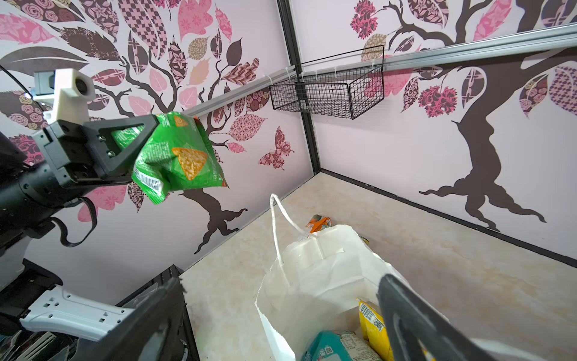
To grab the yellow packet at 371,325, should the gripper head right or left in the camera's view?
Right
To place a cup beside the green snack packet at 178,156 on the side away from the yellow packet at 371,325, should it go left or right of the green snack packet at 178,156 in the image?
Left
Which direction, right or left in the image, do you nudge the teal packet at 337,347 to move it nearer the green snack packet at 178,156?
Left
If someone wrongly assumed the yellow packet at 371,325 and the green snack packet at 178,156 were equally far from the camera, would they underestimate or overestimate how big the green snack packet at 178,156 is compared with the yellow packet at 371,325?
Overestimate
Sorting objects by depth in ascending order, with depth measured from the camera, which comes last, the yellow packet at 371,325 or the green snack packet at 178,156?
The yellow packet
